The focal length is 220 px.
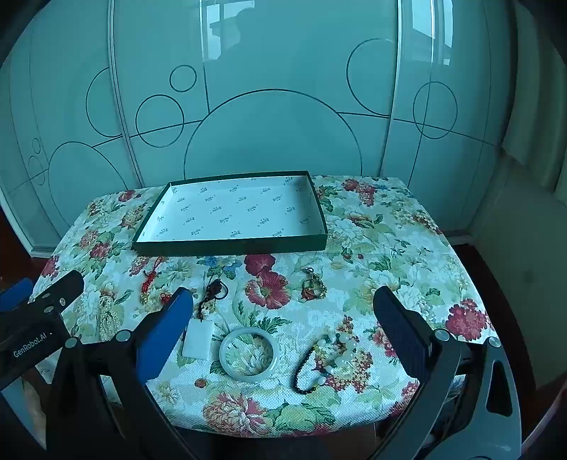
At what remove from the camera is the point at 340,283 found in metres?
0.300

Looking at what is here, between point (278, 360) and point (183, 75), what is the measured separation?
590 millimetres

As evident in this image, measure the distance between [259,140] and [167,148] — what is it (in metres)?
0.257

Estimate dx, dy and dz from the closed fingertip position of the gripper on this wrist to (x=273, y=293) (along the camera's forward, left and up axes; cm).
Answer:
(16.1, 1.6, -5.3)

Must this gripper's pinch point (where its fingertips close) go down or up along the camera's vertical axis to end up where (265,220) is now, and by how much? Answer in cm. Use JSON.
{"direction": "up", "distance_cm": 5.0}

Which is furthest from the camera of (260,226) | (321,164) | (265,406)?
(321,164)

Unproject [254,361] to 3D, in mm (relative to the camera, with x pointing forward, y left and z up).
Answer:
(217, 34, -154)

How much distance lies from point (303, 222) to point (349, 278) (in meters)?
0.141

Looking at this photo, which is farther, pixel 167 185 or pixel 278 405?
pixel 167 185

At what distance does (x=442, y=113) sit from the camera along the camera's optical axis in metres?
0.484

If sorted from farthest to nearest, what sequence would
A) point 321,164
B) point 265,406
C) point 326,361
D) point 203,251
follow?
point 321,164 > point 203,251 > point 326,361 > point 265,406

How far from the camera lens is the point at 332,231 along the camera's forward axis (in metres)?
0.385

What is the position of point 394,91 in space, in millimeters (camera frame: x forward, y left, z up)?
(428, -286, 353)

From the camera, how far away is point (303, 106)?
0.467 meters

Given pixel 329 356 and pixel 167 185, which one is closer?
pixel 329 356

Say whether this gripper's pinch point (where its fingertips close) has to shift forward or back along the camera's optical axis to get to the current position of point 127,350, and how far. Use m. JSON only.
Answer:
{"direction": "back", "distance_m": 0.074}

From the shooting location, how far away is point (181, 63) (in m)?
0.363

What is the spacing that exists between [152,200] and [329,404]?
1.816ft

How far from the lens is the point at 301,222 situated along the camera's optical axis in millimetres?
401

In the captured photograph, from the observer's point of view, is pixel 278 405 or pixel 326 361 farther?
pixel 326 361

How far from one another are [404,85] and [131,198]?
0.820 metres

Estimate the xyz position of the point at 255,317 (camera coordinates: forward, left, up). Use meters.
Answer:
(0.263, 0.037, -0.115)

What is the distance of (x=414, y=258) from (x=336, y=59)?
1.521 feet

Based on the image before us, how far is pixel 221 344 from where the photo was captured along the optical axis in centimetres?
22.7

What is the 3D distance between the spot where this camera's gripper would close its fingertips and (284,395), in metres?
0.155

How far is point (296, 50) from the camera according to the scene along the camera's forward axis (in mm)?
371

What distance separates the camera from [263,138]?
20.34 inches
